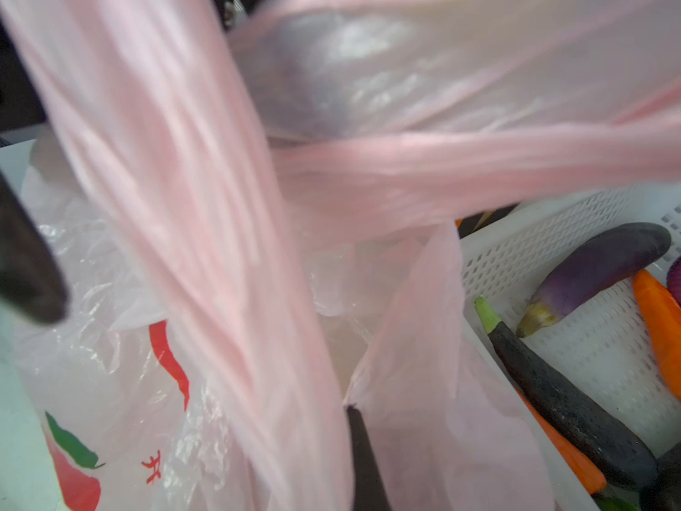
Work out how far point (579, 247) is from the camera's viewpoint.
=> 339 mm.
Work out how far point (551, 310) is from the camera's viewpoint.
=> 300 mm.
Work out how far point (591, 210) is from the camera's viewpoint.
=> 311 mm.
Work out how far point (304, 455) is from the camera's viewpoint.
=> 58 mm.
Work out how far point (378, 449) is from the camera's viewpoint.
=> 110 mm.
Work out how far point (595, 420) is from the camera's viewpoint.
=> 240 mm.
